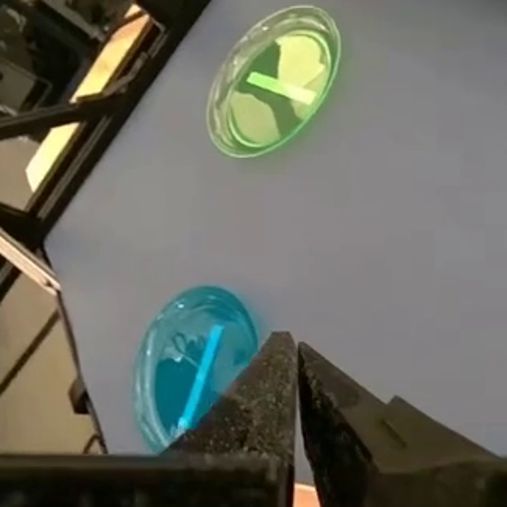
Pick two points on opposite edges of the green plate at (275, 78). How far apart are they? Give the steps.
Real size ≈ 16.1 cm
Opposite edges: (223, 152), (324, 11)
Size in the image = √((324 - 223)² + (152 - 11)²) = 173 px
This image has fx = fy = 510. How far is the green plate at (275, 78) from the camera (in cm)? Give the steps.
Depth = focal length × real size / size in the image = 510 × 16.1 / 173 = 47.5 cm
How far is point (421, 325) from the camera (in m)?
0.327
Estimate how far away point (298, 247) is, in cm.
41.4
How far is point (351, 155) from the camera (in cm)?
40.4
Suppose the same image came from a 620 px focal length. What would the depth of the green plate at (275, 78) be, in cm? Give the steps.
Depth = focal length × real size / size in the image = 620 × 16.1 / 173 = 57.7 cm
